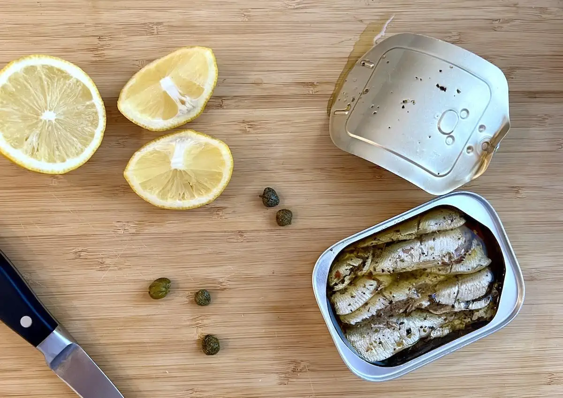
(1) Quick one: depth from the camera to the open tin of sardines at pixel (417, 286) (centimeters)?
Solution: 33.0 centimeters
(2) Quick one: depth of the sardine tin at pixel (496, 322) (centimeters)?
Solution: 33.4 centimeters
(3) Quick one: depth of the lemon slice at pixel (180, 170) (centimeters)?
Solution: 32.0 centimeters
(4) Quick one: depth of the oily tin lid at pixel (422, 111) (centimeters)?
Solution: 31.1 centimeters
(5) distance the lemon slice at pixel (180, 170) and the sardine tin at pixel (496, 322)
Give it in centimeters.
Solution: 18.5 centimeters
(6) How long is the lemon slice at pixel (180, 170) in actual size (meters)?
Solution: 0.055 meters
